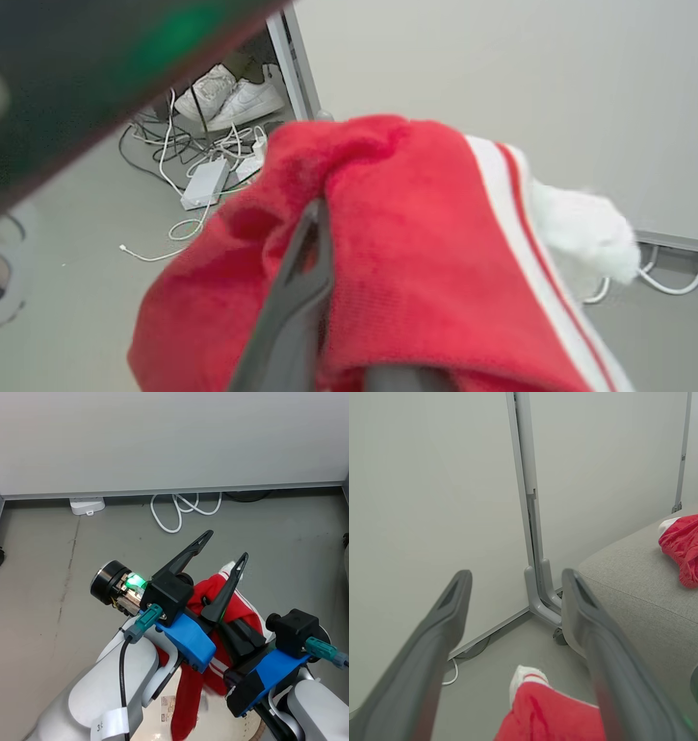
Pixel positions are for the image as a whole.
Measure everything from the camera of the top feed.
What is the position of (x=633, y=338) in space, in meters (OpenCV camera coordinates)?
(0.380, 0.191, 0.624)

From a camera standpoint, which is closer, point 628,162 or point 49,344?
point 628,162

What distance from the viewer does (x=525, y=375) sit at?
6.3 cm

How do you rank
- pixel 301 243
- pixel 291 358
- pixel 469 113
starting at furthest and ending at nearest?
1. pixel 469 113
2. pixel 301 243
3. pixel 291 358

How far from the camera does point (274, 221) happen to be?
10.1 centimetres

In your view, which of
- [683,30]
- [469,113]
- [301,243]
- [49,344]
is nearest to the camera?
[301,243]

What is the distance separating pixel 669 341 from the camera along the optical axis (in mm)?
608

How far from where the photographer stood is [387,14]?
2.347 ft

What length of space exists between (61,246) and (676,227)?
132.2cm

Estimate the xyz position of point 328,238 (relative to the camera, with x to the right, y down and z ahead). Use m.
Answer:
(-0.004, 0.008, 0.083)

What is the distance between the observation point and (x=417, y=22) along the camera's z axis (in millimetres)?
693

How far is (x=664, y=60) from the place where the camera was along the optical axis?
54.0cm

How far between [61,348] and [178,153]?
78.1 centimetres

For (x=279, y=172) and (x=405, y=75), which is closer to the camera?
(x=279, y=172)

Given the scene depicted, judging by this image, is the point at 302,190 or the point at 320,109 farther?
the point at 320,109

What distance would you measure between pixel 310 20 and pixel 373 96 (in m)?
0.168

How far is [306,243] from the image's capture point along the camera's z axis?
0.086 m

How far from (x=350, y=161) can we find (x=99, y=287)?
108.5 cm

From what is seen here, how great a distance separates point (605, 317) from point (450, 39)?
1.479 feet

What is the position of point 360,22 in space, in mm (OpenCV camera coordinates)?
(18, -278, 750)

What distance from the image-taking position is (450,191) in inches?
3.32

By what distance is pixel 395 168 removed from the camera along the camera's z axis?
0.286 ft

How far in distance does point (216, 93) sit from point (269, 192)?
1.569 metres
